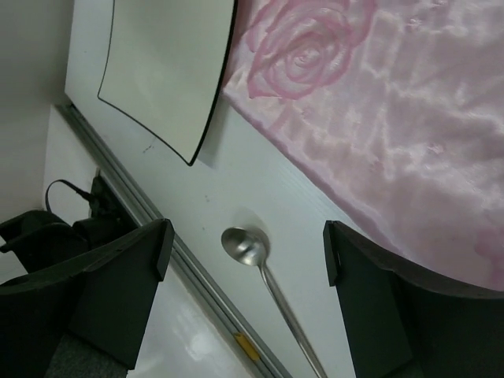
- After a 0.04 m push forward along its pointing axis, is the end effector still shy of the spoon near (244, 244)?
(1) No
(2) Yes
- (2) Yes
